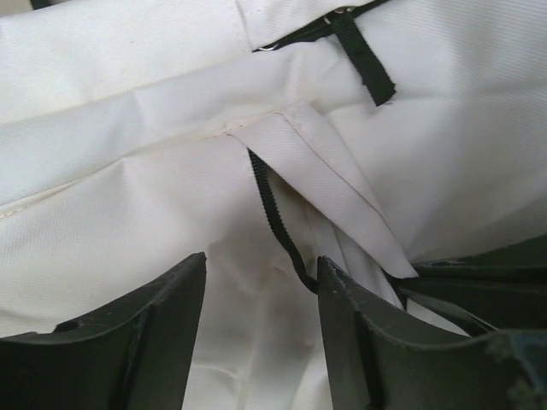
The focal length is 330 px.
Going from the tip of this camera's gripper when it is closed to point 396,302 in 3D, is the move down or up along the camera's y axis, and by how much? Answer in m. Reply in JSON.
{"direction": "down", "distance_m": 0.020}

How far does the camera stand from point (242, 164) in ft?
0.46

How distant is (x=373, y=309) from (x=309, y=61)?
10.6 centimetres

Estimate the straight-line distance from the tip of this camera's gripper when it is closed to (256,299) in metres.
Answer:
0.02

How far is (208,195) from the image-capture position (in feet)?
0.48

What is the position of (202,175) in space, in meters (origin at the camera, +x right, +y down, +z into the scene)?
(-0.033, -0.014, 0.146)

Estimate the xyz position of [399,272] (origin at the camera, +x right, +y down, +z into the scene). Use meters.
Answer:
(0.054, 0.029, 0.150)

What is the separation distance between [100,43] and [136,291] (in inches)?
4.38

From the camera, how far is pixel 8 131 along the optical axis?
5.59 inches

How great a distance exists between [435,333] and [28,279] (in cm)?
16.0

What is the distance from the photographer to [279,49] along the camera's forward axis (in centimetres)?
14.4

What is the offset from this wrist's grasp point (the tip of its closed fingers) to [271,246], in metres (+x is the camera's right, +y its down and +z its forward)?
(0.005, -0.007, 0.004)

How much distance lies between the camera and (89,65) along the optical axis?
144 mm

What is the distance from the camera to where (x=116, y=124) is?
0.14m

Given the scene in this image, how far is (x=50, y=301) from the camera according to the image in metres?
0.15

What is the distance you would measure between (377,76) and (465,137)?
46 mm

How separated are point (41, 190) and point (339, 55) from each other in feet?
0.47

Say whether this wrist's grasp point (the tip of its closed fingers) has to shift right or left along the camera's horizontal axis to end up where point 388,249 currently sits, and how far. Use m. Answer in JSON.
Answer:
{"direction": "right", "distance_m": 0.057}

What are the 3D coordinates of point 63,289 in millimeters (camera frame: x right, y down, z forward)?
(-96, 37, 147)

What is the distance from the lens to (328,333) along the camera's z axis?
0.11 metres

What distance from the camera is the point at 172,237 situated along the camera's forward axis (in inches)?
5.99

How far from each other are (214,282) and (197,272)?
27mm
